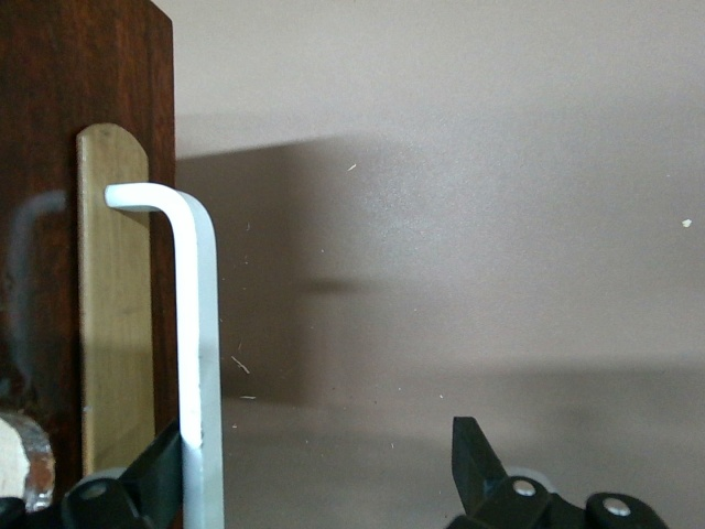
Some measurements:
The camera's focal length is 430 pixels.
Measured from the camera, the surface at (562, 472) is 23.7 centimetres away.
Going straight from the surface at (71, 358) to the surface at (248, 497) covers 20.9 centimetres.
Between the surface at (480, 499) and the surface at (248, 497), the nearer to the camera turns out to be the surface at (480, 499).
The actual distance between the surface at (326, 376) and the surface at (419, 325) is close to 6.9 centimetres.
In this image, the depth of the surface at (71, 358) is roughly 12.6 centimetres.
